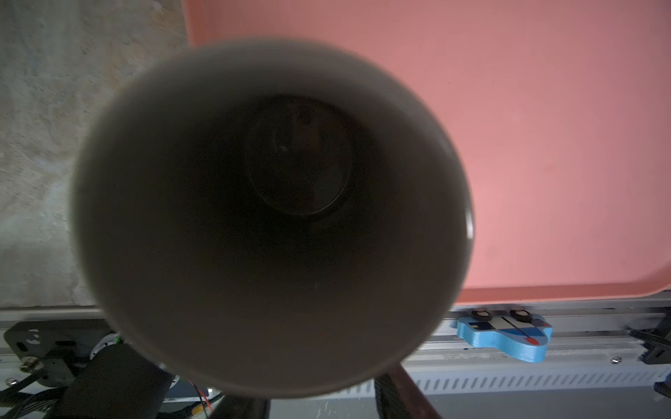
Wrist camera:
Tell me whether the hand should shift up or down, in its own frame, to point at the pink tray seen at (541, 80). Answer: The gripper should go up.
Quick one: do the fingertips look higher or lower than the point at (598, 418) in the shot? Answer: In the shot, the fingertips appear higher than the point at (598, 418).
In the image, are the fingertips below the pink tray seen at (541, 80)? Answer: Yes.
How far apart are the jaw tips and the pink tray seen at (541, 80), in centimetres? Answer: It measures 18.6 cm.
